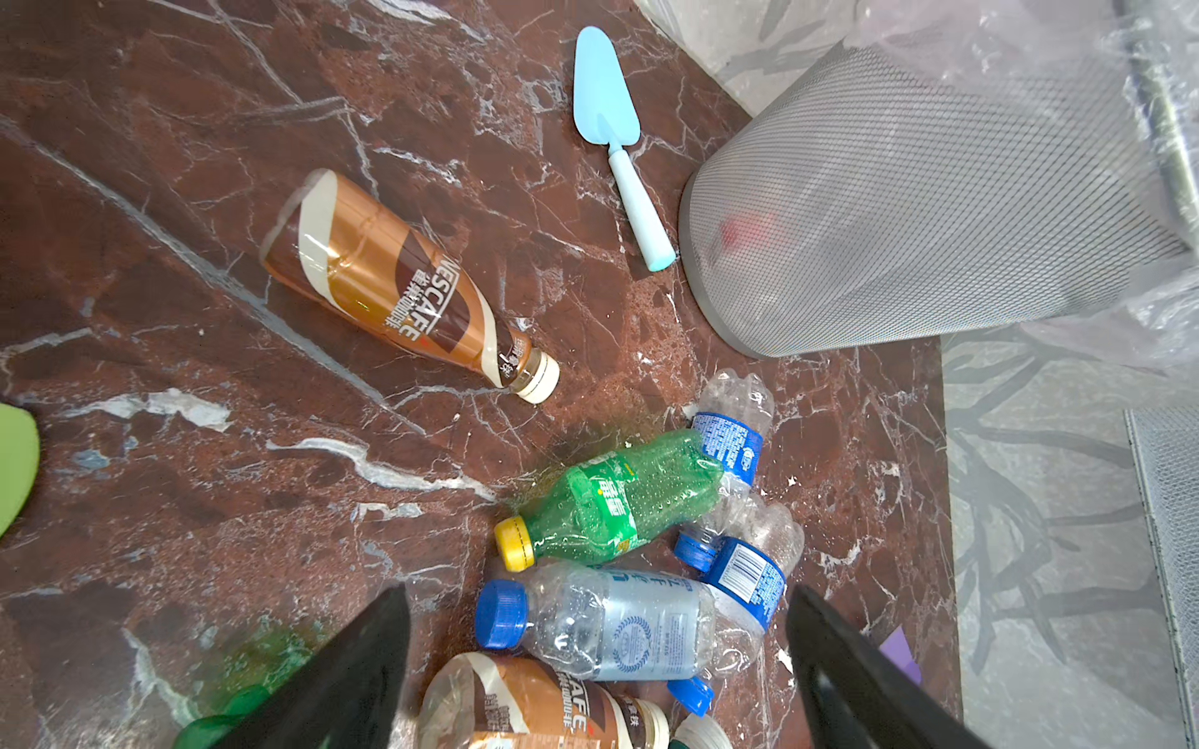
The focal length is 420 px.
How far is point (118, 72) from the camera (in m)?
0.21
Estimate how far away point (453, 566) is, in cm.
25.7
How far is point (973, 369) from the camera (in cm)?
73.8
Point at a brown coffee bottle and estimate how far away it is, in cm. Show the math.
Position in the image: (389, 286)
Edge pixels: (390, 342), (447, 254)
Span in the image = √((447 − 390)² + (342 − 254)²) = 105 px
Actual span ≈ 5.3 cm
Distance from the camera = focal length × actual span / span in the image = 420 × 5.3 / 105 = 21.2 cm
